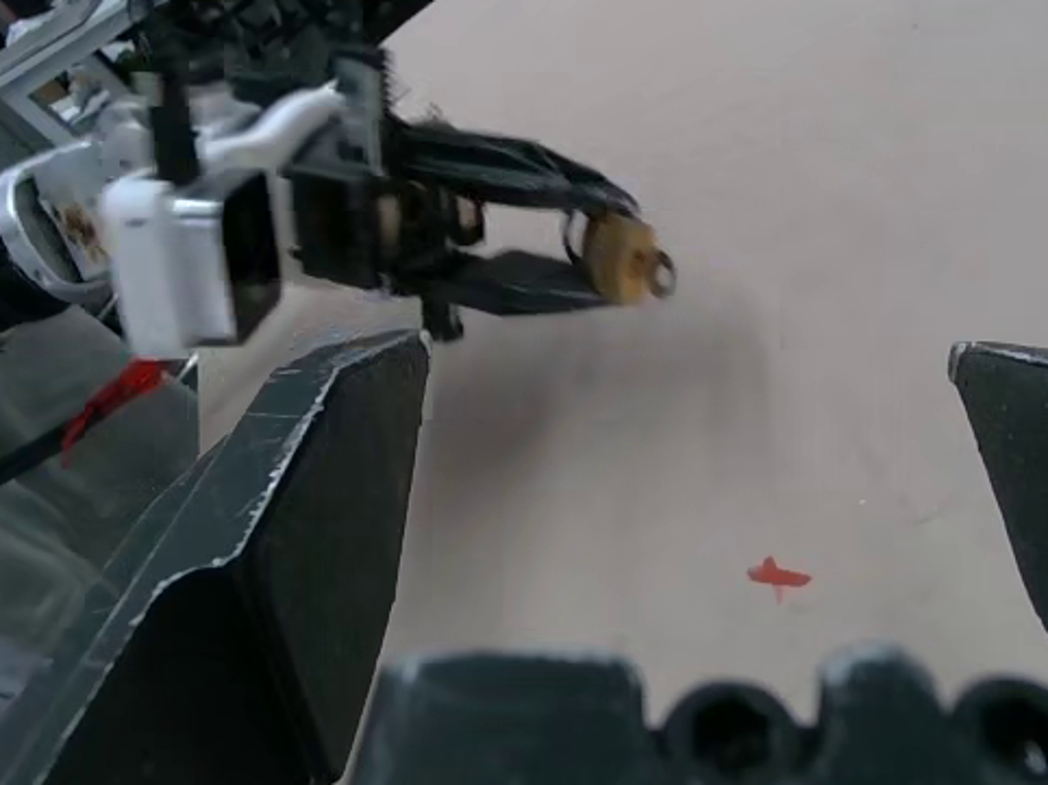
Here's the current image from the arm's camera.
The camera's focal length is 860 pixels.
[request] The brass padlock located at (622, 257) — depth? Roughly is fine.
[reply] 26 centimetres
